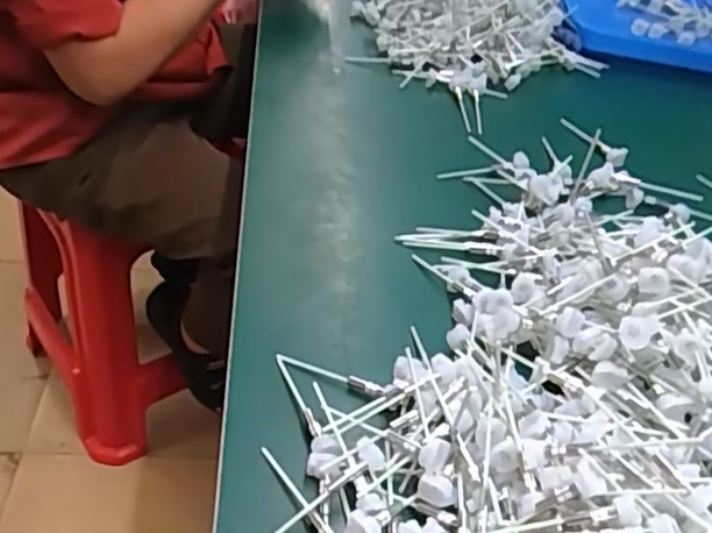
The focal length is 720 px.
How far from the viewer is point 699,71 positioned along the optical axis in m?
0.92

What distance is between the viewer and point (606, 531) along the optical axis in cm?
34.6

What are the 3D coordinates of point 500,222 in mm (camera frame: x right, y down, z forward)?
(118, -34, 593)

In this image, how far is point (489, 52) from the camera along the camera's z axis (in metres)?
0.88

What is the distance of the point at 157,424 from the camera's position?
132.8 cm

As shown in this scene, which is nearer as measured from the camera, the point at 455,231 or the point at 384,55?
the point at 455,231

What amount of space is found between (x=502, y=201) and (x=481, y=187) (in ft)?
0.11

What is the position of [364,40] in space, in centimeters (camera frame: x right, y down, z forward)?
(1.0, -27.5, 91.2)

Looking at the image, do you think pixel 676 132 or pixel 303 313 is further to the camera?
pixel 676 132

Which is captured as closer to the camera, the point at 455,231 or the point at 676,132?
the point at 455,231

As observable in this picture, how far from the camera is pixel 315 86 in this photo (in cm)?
79.0

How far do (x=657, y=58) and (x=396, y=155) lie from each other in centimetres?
42.0

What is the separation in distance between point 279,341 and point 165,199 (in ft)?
1.37

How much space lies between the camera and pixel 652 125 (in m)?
0.91

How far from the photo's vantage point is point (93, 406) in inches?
49.30

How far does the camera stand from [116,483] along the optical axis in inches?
48.49

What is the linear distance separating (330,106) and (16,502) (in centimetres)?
92.7

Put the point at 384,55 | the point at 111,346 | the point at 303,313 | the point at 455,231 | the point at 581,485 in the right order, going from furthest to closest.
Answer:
the point at 111,346 → the point at 384,55 → the point at 455,231 → the point at 303,313 → the point at 581,485

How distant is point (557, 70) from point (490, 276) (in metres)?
0.44

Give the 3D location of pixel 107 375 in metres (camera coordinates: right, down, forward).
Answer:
(-0.424, 0.186, 1.209)

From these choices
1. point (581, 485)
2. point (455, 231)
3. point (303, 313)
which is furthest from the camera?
point (455, 231)

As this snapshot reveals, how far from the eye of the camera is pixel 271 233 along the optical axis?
580 mm

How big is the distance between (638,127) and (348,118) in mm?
389
